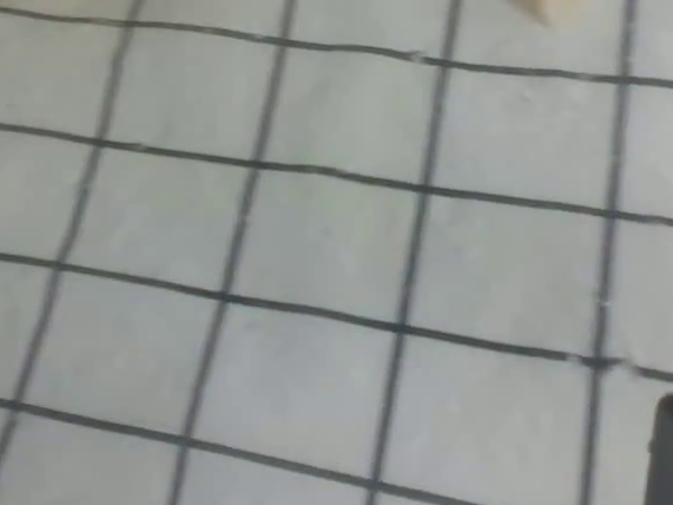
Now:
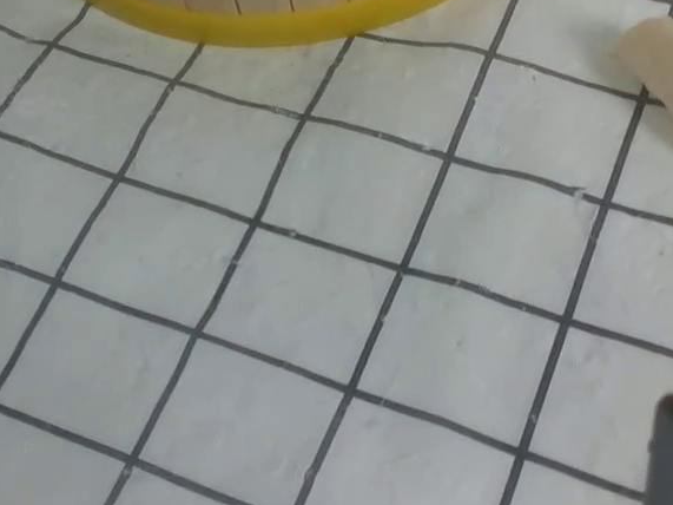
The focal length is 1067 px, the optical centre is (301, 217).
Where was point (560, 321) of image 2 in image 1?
[419, 190]
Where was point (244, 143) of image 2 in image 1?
[71, 61]
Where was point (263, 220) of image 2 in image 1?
[107, 138]
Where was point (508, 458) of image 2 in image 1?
[388, 336]
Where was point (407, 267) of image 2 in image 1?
[260, 162]
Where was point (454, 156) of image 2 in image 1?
[288, 40]
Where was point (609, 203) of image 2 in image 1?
[449, 62]
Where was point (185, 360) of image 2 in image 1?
[53, 295]
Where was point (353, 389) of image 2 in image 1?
[227, 296]
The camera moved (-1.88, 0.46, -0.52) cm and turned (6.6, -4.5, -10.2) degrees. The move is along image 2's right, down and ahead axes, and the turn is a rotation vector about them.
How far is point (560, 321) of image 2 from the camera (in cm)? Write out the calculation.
Same point in image 1: (419, 190)
Lens distortion: small
Corrected for the turn = (419, 190) rotated by (-6.6, 4.5, 10.2) degrees = (497, 342)
Disparity in x = 497 − 560 = -63 px
Pixels from centre = 497 − 301 = 196 px
Depth = (focal length × move right − pixels from centre × move ahead) / disparity = (1067 × (-1.88) − 196 × (-0.52)) / (-63) = (-2005.96 − (-101.92)) / (-63) = -1904.04 / (-63) = 30.2 cm
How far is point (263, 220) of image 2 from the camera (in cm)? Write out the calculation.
Same point in image 1: (107, 138)
Lens distortion: small
Corrected for the turn = (107, 138) rotated by (-6.6, 4.5, 10.2) degrees = (199, 235)
Disparity in x = 199 − 263 = -64 px
Pixels from centre = 199 − 301 = -102 px
Depth = (focal length × move right − pixels from centre × move ahead) / disparity = (1067 × (-1.88) − (-102) × (-0.52)) / (-64) = (-2005.96 − 53.04) / (-64) = -2059 / (-64) = 32.2 cm
